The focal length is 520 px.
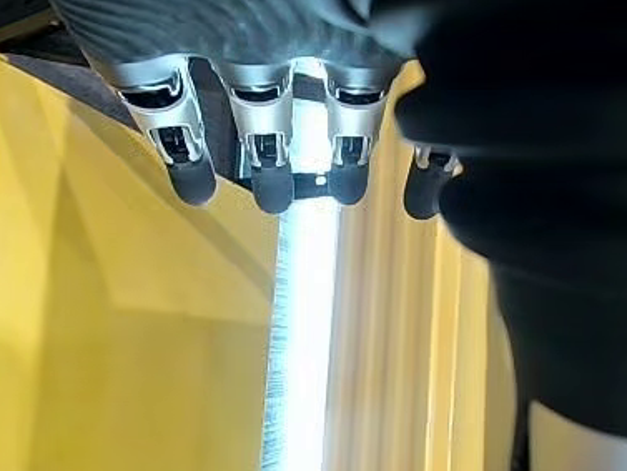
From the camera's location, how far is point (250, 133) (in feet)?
0.51

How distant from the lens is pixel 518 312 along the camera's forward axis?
0.07m

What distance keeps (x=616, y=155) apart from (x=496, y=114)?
0.01 m

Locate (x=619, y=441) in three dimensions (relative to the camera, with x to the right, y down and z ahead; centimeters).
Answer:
(3.6, 2.5, 6.0)

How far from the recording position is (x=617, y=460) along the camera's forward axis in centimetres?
6.1

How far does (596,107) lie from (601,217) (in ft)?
0.04

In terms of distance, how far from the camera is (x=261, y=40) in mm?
89

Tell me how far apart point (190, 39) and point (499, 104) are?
54 mm

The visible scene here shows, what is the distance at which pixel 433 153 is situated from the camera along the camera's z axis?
15.7 cm

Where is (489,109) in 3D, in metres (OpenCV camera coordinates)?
(0.018, -0.013, 0.058)

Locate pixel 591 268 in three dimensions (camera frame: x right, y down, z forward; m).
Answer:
(0.029, 0.004, 0.055)

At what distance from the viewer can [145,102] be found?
0.13 m

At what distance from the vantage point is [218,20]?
0.09 metres

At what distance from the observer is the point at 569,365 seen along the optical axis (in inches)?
2.42

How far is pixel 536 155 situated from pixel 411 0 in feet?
0.07

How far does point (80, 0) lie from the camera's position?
0.277ft
